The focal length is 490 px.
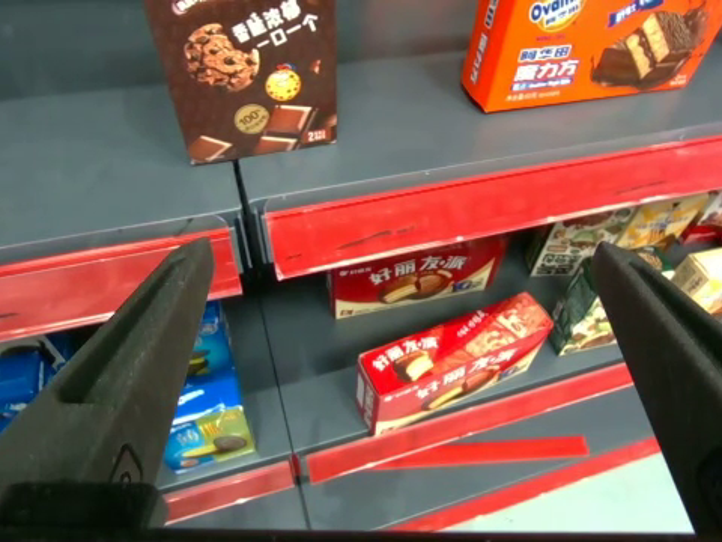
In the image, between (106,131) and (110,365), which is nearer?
(110,365)

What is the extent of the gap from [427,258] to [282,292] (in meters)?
0.224

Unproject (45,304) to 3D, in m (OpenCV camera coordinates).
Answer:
(-0.153, 0.016, 0.240)

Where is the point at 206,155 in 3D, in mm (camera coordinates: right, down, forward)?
(-85, -64, 273)

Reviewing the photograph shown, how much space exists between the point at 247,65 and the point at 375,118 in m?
0.098

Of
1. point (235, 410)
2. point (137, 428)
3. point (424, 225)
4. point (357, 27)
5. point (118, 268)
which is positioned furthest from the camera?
point (235, 410)

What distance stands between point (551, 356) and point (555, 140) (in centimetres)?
48.5

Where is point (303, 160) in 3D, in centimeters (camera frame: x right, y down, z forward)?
(-3.3, -6.3, 28.0)

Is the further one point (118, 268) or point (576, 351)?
point (576, 351)

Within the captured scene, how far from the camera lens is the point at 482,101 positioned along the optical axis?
316 mm

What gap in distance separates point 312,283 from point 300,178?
0.473 metres

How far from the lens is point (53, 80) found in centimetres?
33.2

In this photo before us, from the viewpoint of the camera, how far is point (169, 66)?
0.228 m

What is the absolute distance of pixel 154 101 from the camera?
32.0cm

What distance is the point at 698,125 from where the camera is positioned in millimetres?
318

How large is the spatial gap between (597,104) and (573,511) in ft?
2.697

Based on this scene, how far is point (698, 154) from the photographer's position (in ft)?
1.052

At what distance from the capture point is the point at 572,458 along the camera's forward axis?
68.2 centimetres

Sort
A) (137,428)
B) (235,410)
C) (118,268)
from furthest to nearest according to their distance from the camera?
(235,410), (118,268), (137,428)

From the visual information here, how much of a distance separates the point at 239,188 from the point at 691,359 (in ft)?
0.777

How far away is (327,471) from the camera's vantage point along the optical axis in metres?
0.594

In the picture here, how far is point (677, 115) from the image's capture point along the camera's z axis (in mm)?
326
